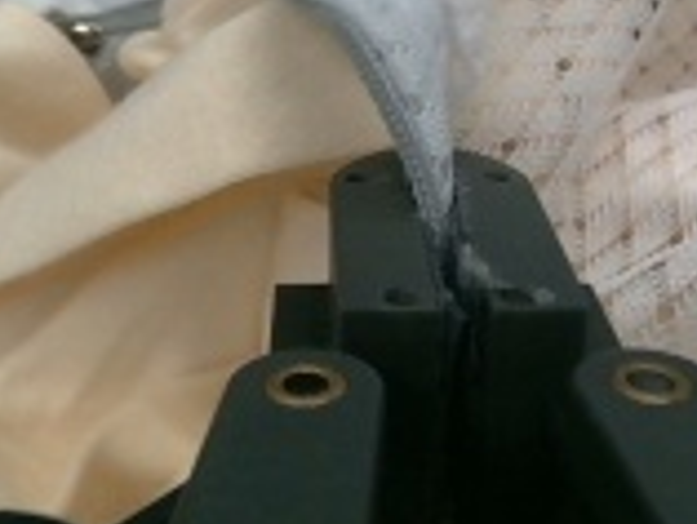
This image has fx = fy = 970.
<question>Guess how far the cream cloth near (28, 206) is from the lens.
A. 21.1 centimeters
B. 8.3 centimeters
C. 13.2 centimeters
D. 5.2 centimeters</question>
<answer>C</answer>
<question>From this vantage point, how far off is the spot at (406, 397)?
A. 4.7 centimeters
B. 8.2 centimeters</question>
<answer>B</answer>
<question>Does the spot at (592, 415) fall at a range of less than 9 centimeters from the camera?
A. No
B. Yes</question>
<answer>B</answer>
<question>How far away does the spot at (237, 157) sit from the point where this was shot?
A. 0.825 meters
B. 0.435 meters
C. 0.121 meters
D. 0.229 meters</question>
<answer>C</answer>
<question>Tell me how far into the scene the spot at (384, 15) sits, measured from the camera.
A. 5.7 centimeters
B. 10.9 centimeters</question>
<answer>B</answer>
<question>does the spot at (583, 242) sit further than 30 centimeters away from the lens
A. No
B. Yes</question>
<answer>A</answer>
